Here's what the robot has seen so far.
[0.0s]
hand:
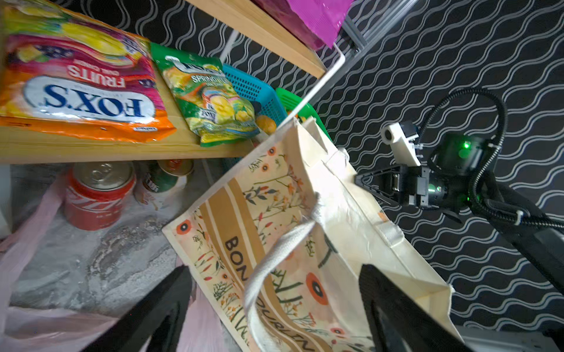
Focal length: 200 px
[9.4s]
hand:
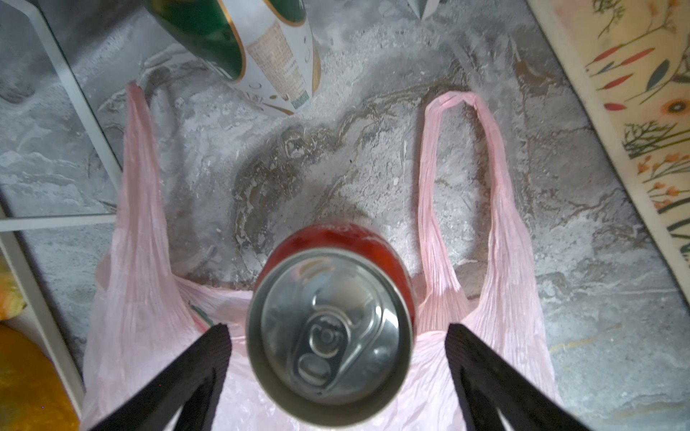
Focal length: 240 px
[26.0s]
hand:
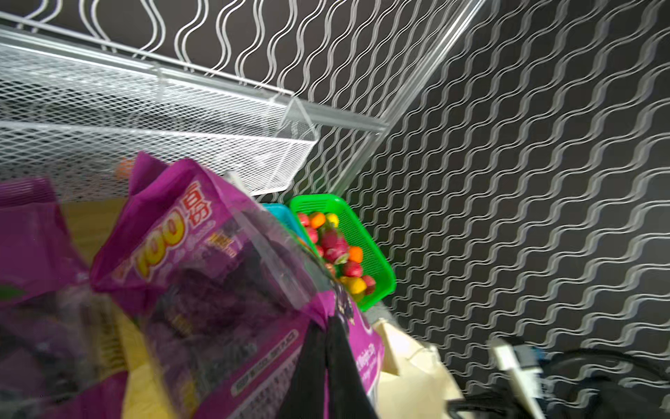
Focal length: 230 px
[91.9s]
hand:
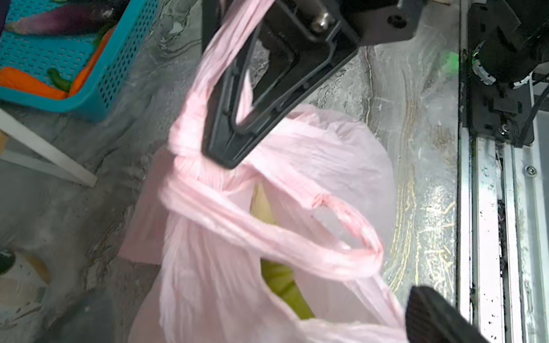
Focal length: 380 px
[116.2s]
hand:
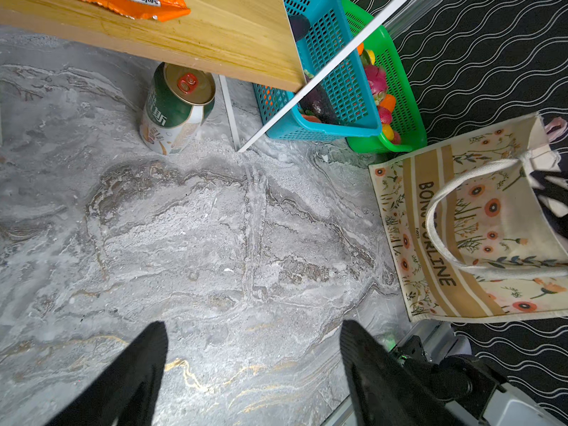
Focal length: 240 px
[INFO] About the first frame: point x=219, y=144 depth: 294 mm
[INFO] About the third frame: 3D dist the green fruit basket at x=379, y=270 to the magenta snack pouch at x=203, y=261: 729 mm
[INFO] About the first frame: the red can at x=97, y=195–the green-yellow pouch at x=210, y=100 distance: 179 mm
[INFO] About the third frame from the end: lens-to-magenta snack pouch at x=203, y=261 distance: 119 mm
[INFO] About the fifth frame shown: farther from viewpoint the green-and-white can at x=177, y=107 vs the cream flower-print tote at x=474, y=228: The cream flower-print tote
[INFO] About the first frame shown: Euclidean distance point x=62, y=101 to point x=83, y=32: 84 mm
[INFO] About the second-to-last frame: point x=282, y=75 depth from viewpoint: 163 mm
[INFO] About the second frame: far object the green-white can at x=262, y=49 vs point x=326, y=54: Point x=326, y=54
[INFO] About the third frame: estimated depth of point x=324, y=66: 468 mm
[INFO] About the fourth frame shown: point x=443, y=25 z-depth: 517 mm
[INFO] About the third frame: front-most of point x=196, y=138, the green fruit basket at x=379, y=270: Point x=196, y=138
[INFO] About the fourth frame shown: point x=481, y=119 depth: 461 mm
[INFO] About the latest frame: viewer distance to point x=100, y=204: 245 mm
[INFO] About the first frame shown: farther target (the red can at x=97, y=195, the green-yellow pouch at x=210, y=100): The green-yellow pouch
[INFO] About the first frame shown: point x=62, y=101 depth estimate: 177 mm
